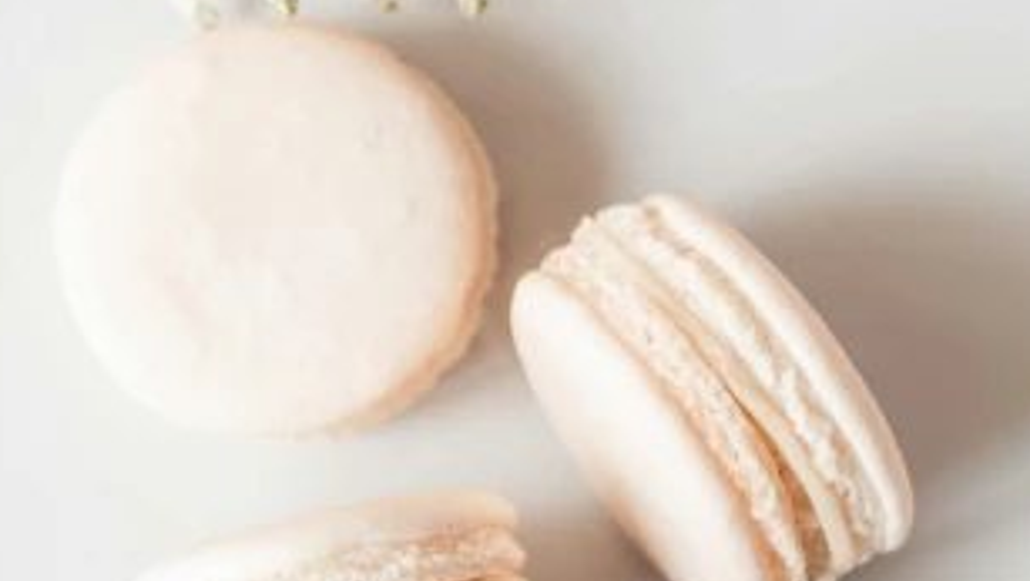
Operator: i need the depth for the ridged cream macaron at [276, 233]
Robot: 33.1 centimeters
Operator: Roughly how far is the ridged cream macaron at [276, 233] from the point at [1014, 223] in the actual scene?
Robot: 7.8 centimeters
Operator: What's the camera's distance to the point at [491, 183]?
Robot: 33.9 centimeters
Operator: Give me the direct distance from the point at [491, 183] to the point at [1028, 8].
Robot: 5.9 centimeters
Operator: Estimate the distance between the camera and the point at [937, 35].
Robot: 33.8 centimeters
